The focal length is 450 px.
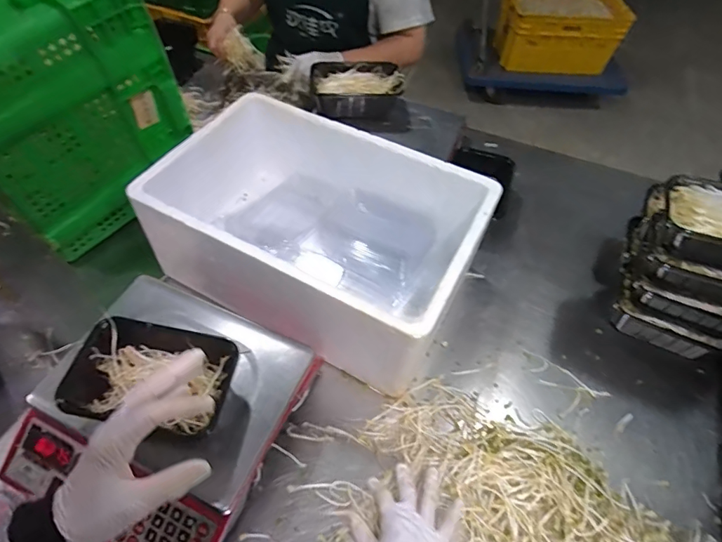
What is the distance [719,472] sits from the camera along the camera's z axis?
0.650 m

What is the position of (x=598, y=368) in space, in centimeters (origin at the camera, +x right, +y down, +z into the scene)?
(37.7, 15.5, 73.7)

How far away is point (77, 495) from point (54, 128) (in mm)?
545

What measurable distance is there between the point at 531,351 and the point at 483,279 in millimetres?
154

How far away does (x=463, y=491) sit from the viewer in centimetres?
60.1

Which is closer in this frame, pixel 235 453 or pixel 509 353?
pixel 235 453

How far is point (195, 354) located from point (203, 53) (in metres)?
1.222

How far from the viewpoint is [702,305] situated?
66.6 cm

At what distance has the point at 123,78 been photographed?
68.3cm

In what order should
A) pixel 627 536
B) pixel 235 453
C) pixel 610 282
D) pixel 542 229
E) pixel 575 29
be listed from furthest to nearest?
1. pixel 575 29
2. pixel 542 229
3. pixel 610 282
4. pixel 627 536
5. pixel 235 453

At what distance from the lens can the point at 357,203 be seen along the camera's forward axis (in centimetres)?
84.2

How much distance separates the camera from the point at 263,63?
1202 mm

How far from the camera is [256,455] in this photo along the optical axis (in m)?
0.530

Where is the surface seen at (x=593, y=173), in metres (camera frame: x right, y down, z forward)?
(0.515, -0.216, 1.028)

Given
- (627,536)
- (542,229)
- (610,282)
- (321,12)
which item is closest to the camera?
(627,536)

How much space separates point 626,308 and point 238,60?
946 mm

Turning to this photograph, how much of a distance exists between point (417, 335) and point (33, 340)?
62.3cm

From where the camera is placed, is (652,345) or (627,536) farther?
(652,345)

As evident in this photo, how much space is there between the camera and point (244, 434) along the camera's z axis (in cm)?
53.2

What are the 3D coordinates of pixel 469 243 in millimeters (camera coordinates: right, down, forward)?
(145, -37, 614)

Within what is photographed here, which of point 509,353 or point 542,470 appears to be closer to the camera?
point 542,470

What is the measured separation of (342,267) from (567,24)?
7.706 ft

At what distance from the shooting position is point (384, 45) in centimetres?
108.4
